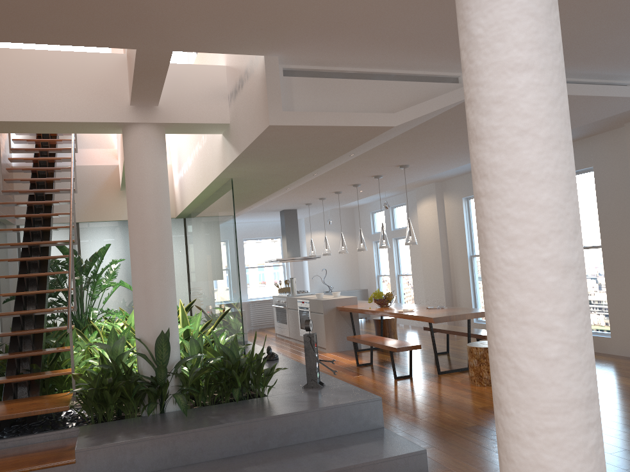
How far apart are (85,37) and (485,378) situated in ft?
15.7

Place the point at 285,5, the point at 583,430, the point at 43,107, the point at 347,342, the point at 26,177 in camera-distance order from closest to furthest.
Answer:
1. the point at 583,430
2. the point at 285,5
3. the point at 43,107
4. the point at 26,177
5. the point at 347,342

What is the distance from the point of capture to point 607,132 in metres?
6.86

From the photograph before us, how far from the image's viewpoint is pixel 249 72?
154 inches

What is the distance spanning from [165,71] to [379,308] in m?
5.20

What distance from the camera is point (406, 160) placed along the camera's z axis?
6.68 meters

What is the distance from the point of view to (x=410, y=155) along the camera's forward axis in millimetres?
6371

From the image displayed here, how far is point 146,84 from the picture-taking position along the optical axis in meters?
3.89

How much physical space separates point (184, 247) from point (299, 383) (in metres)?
4.37

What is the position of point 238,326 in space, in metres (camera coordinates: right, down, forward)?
(-0.73, 0.87, 5.44)

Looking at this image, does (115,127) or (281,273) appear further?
(281,273)

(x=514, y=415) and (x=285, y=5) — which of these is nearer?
(x=514, y=415)

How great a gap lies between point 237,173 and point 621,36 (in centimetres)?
314

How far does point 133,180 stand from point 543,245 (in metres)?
4.15

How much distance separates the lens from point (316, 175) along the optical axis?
22.2ft

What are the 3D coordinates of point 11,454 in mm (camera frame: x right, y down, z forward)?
(-1972, 1422, 3689)

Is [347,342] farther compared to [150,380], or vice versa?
[347,342]

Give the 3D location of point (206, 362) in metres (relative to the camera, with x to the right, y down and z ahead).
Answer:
(-0.87, 1.01, 4.53)

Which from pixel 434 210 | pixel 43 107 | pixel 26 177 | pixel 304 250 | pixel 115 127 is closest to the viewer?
pixel 43 107

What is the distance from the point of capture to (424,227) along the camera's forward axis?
10.7m

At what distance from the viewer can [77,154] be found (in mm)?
8320

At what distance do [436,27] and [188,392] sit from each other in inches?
118

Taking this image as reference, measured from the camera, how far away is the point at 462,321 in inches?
391
